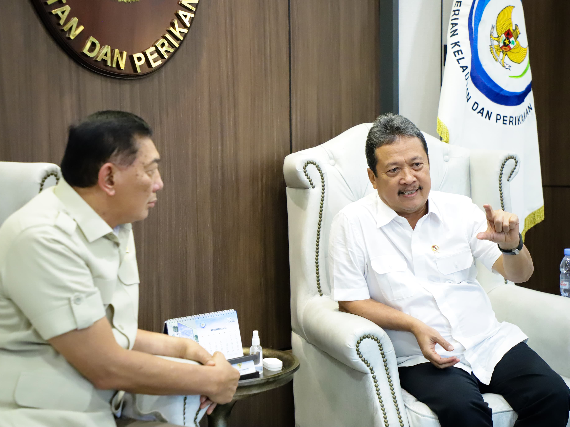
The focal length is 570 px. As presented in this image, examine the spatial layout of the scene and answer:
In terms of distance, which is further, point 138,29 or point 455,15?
point 455,15

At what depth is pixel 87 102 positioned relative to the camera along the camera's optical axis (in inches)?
81.7

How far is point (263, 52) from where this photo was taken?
98.3 inches

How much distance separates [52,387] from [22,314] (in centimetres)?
17

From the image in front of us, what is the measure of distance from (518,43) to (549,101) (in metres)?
0.72

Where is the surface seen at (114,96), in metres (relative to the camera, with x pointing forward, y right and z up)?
(2.13, -0.64, 0.44)

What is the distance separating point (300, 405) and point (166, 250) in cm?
84

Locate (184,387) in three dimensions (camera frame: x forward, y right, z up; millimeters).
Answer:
(1299, -228, -396)

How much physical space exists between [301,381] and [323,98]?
130 centimetres

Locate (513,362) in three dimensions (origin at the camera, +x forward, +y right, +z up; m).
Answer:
(1.84, 0.74, -0.48)

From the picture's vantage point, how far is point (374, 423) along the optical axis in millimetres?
1705

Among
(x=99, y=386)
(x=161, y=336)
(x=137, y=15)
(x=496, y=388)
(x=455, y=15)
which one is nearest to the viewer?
(x=99, y=386)

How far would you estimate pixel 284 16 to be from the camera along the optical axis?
2.55 metres

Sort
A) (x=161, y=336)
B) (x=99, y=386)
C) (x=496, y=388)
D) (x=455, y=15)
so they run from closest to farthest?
(x=99, y=386), (x=161, y=336), (x=496, y=388), (x=455, y=15)

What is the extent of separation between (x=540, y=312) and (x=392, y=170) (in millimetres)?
766

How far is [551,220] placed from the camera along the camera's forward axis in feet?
11.8

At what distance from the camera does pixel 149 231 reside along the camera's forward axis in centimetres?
224

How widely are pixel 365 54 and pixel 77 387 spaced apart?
2.15 m

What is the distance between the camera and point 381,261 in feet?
6.40

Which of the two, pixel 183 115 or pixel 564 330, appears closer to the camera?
pixel 564 330

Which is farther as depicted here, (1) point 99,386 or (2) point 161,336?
(2) point 161,336

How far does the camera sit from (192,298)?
237 centimetres

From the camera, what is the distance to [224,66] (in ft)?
7.85
